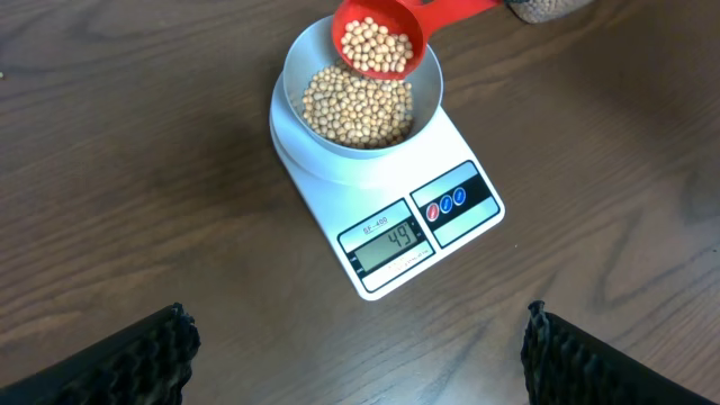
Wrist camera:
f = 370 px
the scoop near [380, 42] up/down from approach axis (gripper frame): Up: 2.4 inches
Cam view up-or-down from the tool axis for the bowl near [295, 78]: Up
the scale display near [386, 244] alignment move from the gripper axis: Right: 0.8 inches / down: 3.7 inches
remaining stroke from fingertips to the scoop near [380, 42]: 7.9 inches
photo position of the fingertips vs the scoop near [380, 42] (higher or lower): Lower
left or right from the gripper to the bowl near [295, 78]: Left
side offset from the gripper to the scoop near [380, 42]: Right: 0.5 inches
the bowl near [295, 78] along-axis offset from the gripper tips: 8.9 inches
